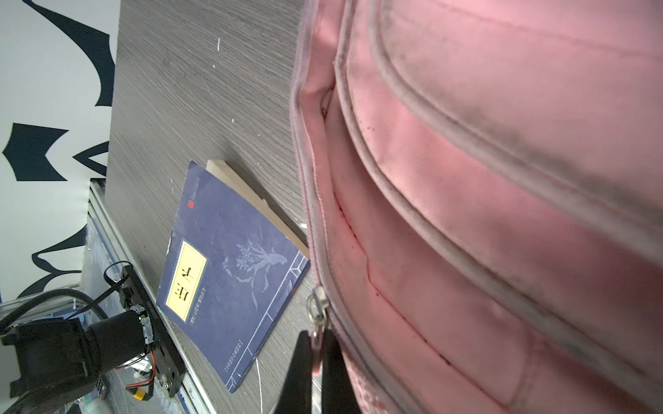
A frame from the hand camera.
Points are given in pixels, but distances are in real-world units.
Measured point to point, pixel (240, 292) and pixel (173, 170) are 17 centimetres apart.
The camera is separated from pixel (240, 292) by 21 centimetres.
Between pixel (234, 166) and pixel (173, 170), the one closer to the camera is pixel (234, 166).
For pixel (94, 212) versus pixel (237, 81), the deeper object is pixel (94, 212).
